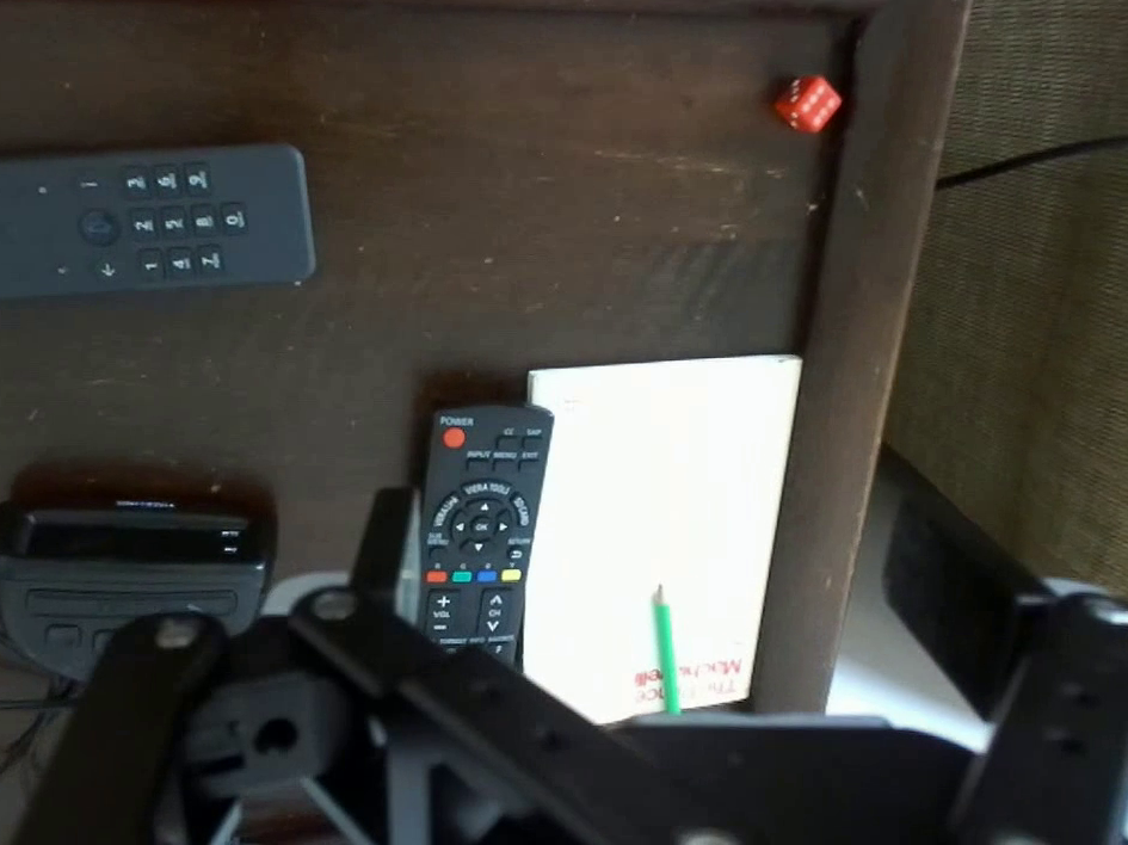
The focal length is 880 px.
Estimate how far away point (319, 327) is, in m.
0.334
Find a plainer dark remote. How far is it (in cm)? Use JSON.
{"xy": [26, 230], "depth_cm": 27.7}
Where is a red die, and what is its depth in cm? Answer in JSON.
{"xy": [808, 103], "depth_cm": 33.2}
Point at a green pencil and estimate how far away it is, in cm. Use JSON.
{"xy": [665, 655], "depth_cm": 42.4}
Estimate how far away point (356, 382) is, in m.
0.347
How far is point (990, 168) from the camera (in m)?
0.603
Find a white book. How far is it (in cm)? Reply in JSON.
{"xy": [671, 488], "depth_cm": 39.6}
